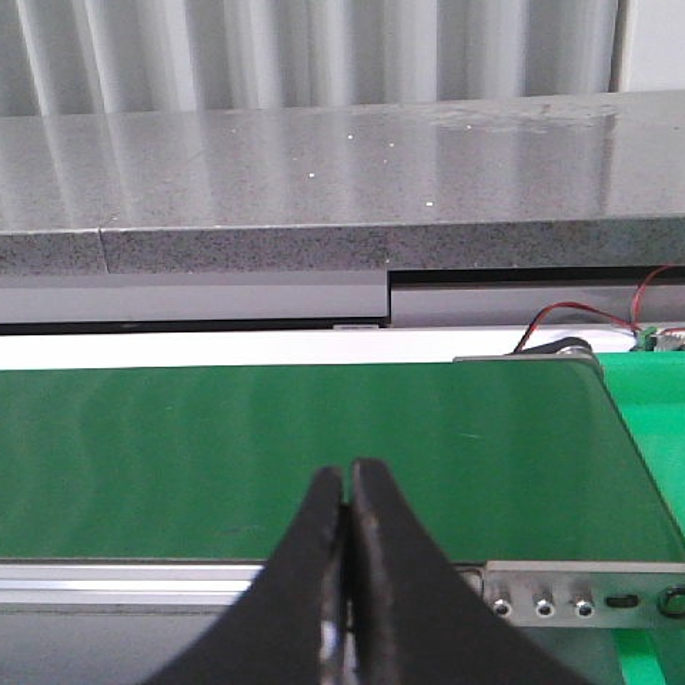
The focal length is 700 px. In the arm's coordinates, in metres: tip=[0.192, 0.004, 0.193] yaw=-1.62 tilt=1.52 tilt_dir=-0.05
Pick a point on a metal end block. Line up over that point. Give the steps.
Metal end block: pixel (585, 604)
Going straight down, the gripper lands: below the image
Offset right in the image ≈ 0.072 m
Offset up in the image ≈ 0.096 m
Image right, in the arm's axes = (cos(yaw), sin(yaw)) = (cos(-1.62), sin(-1.62)) = (-0.049, -0.999)
Image up, in the arm's axes = (-sin(yaw), cos(yaw)) = (0.999, -0.049)
Move = offset right × image right + offset up × image up = 0.072 × (-0.049, -0.999) + 0.096 × (0.999, -0.049) = (0.092, -0.077) m
New position = tip + move = (0.192, 0.004) + (0.092, -0.077) = (0.284, -0.073) m
Length of the move = √(0.092² + (-0.077)²) = 0.120 m
Already lined up (within 0.02 m)? 0.120 ≥ 0.02, so no
